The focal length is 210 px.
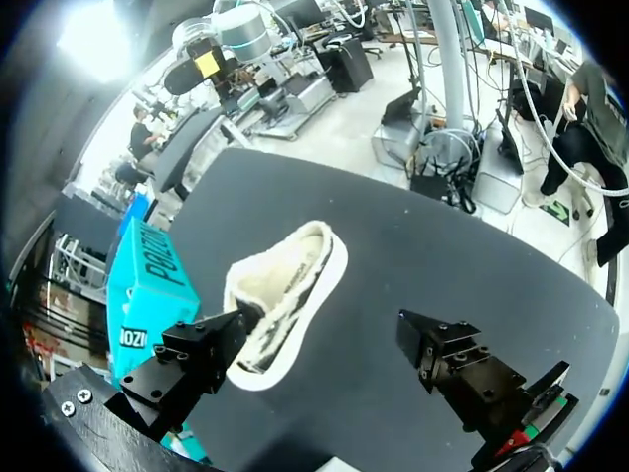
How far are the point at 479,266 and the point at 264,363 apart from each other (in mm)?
295

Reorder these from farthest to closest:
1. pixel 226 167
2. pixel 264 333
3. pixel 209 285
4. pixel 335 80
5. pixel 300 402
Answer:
pixel 335 80 > pixel 226 167 > pixel 209 285 > pixel 300 402 > pixel 264 333

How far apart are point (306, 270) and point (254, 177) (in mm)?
306

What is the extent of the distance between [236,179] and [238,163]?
0.073 meters

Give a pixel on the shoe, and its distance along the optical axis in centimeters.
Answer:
(285, 300), 20.0 centimeters

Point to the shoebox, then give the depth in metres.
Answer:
[146, 286], 0.282 metres

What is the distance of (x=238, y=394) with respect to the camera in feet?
0.859

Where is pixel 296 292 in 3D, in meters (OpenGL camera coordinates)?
(-0.019, -0.058, -0.210)

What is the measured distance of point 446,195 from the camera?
0.852 meters

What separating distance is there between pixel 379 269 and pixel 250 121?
292.1 cm

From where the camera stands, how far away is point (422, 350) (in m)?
0.070

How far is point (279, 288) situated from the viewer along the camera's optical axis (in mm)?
276

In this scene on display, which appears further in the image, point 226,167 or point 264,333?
point 226,167

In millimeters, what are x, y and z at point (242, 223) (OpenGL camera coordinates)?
(-150, 28, -425)

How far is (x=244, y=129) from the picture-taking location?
241.6 centimetres

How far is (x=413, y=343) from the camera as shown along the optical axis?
0.079 m

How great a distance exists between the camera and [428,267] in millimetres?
233

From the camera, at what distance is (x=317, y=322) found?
0.877 ft

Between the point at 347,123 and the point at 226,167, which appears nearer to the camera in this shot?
the point at 226,167
